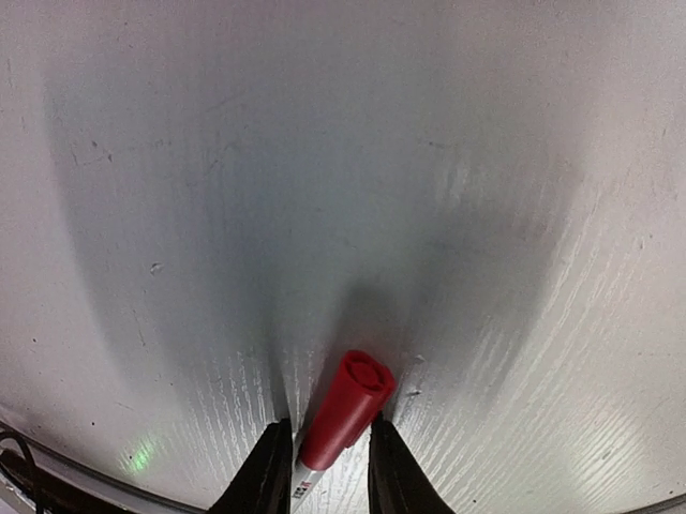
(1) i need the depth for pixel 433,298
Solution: The camera is 7.1 centimeters from pixel 433,298.
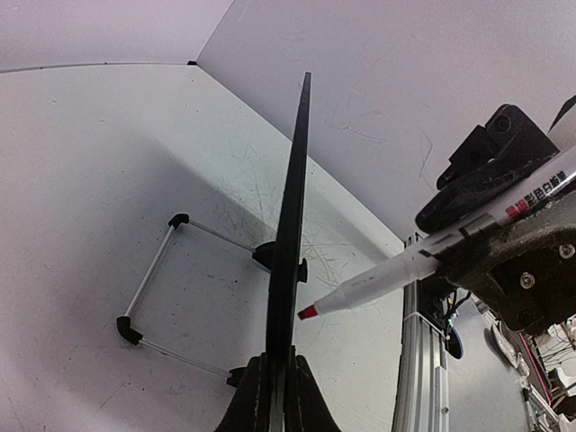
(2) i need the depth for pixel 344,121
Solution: The camera is 69.4 centimeters from pixel 344,121.
